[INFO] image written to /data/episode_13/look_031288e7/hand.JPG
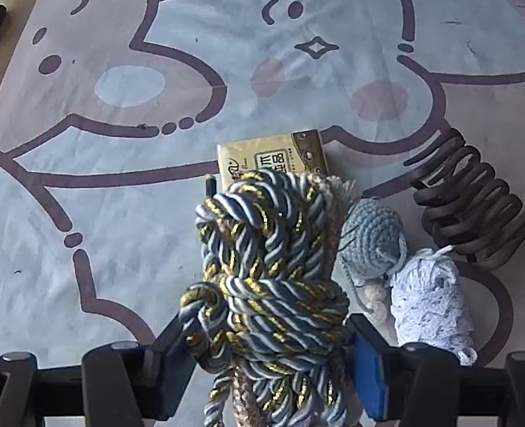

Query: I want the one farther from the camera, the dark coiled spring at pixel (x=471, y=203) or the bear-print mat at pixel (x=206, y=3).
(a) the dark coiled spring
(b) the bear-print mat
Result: b
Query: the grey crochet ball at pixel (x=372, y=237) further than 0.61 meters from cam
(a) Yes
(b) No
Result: b
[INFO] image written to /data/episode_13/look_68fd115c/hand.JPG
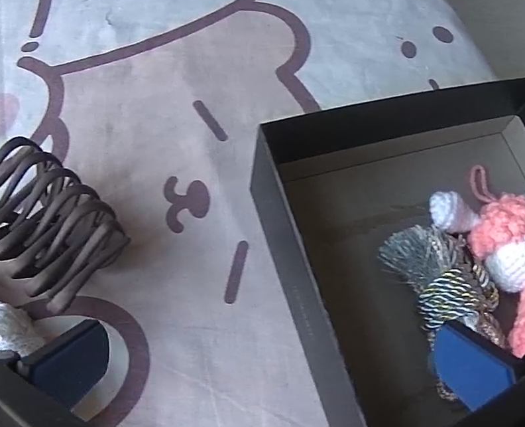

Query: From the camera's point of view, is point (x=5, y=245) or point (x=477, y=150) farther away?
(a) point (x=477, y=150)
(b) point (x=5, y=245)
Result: a
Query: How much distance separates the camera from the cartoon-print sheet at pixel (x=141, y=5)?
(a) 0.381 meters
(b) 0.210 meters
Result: a
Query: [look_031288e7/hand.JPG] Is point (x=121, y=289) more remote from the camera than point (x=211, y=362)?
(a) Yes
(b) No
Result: a
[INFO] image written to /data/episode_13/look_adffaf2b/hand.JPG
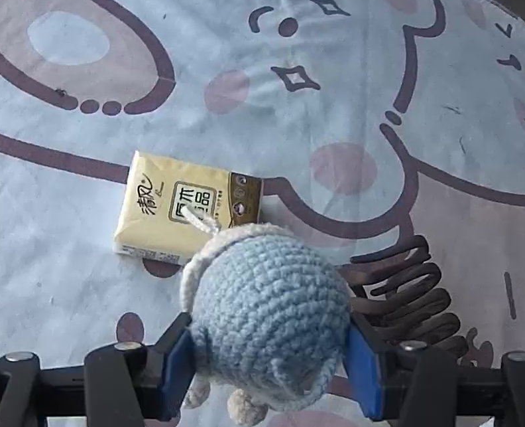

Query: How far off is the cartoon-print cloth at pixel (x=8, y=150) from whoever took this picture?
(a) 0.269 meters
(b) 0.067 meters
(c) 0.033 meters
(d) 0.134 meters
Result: a
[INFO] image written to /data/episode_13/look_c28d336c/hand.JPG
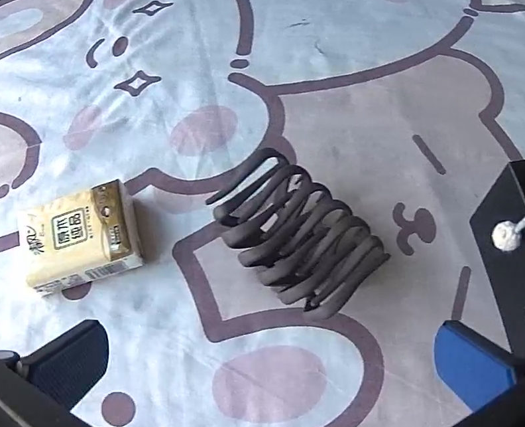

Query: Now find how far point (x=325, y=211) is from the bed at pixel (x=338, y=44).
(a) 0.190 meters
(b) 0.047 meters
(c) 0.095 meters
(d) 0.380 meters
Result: a
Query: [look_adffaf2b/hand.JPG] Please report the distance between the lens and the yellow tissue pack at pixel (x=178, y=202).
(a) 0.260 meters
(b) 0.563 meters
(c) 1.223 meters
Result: a
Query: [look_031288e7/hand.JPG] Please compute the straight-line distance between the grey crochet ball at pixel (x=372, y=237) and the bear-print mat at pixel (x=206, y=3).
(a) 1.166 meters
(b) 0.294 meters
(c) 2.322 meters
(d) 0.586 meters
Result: b
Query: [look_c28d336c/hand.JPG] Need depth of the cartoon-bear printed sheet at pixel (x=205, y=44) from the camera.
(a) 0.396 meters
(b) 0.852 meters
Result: a
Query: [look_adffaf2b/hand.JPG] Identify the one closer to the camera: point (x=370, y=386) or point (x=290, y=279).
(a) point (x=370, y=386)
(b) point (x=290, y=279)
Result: a
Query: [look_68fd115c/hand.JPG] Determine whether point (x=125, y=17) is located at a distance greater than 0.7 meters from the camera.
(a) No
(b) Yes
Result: a
